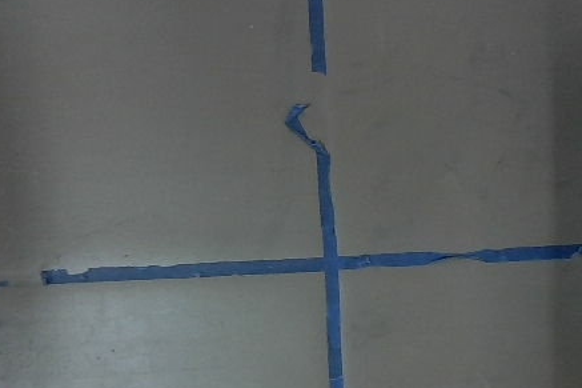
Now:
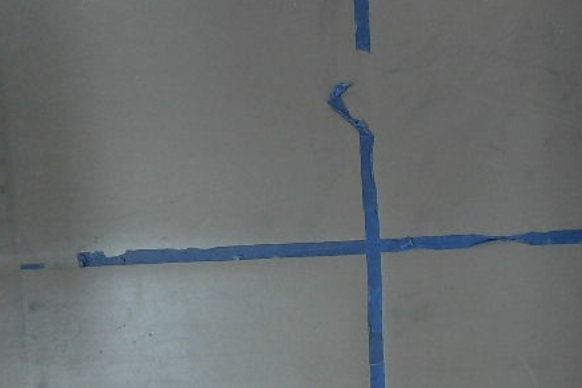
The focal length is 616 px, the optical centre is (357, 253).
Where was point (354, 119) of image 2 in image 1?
[311, 139]
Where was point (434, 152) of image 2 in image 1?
[390, 171]
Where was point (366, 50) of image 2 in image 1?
[322, 71]
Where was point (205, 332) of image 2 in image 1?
[167, 348]
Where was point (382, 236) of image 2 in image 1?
[340, 254]
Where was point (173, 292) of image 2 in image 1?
[135, 309]
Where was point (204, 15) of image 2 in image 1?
[163, 38]
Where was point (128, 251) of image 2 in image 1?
[90, 269]
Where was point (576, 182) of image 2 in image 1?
[529, 200]
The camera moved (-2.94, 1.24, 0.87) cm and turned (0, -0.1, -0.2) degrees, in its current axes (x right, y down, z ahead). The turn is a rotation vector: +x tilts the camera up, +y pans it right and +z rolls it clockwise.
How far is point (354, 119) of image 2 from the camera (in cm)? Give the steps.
Match in image 1: (311, 139)
Lens distortion: small
Corrected for the turn = (311, 139) rotated by (0, 0.1, 0.2) degrees = (312, 139)
Disparity in x = 312 - 354 = -42 px
Pixels from centre = 312 - 357 = -45 px
Depth = (focal length · move right - pixels from centre · move ahead) / disparity = (616 · (-2.94) - (-45) · 0.87) / (-42) = (-1811.04 - (-39.15)) / (-42) = -1771.89 / (-42) = 42.2 cm
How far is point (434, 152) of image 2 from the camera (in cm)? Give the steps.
Match in image 1: (390, 171)
Lens distortion: small
Corrected for the turn = (390, 171) rotated by (0, 0.1, 0.2) degrees = (391, 171)
Disparity in x = 391 - 434 = -43 px
Pixels from centre = 391 - 357 = 34 px
Depth = (focal length · move right - pixels from centre · move ahead) / disparity = (616 · (-2.94) - 34 · 0.87) / (-43) = (-1811.04 - 29.58) / (-43) = -1840.62 / (-43) = 42.8 cm
